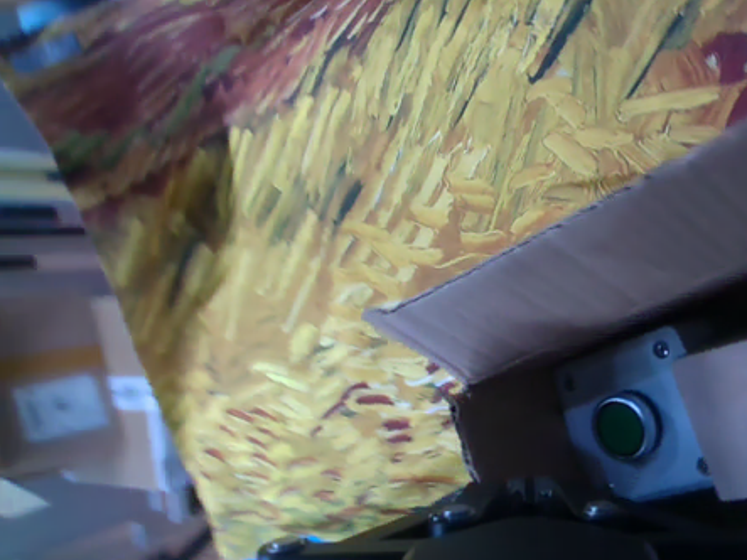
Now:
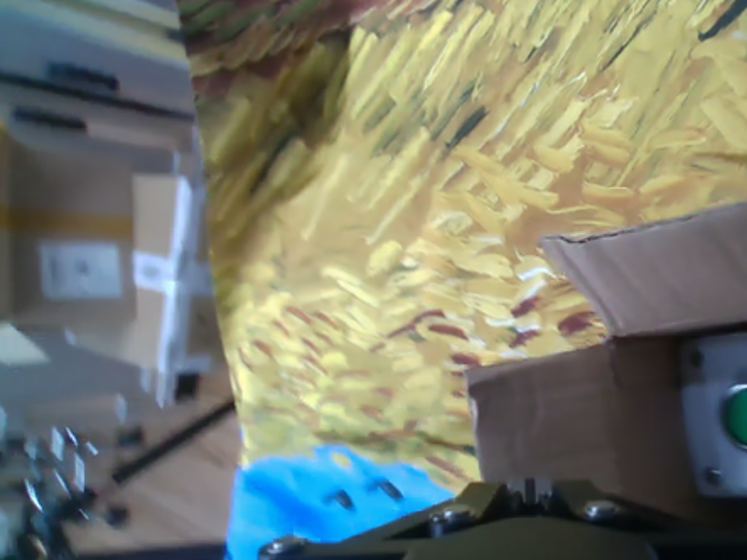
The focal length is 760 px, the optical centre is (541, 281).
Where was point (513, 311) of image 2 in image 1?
[427, 368]
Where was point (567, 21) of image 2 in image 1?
[414, 86]
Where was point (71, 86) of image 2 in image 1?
[13, 229]
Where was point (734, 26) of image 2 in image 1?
[556, 65]
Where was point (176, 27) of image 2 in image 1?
[54, 168]
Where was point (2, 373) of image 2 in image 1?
[2, 523]
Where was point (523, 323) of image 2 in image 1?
[439, 377]
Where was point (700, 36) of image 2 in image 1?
[530, 79]
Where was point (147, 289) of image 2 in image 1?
[130, 410]
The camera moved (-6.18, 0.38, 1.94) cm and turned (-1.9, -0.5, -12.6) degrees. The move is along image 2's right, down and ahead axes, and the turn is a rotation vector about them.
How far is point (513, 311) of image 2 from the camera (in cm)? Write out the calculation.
In image 1: (427, 368)
Lens distortion: small
Corrected for the turn = (427, 368) rotated by (1.9, 0.5, 12.6) degrees = (421, 317)
Shift in x = 421 - 513 = -92 px
Pixels from centre = 421 - 541 = -120 px
Depth = (focal length × move right - pixels from centre × move ahead) / shift = (760 × (-6.18) - (-120) × 1.94) / (-92) = (-4696.8 - (-232.8)) / (-92) = -4464 / (-92) = 48.5 cm
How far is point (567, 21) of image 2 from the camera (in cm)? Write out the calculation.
In image 1: (414, 86)
Lens distortion: small
Corrected for the turn = (414, 86) rotated by (1.9, 0.5, 12.6) degrees = (468, 37)
Shift in x = 468 - 567 = -99 px
Pixels from centre = 468 - 541 = -73 px
Depth = (focal length × move right - pixels from centre × move ahead) / shift = (760 × (-6.18) - (-73) × 1.94) / (-99) = (-4696.8 - (-141.62)) / (-99) = -4555.18 / (-99) = 46.0 cm
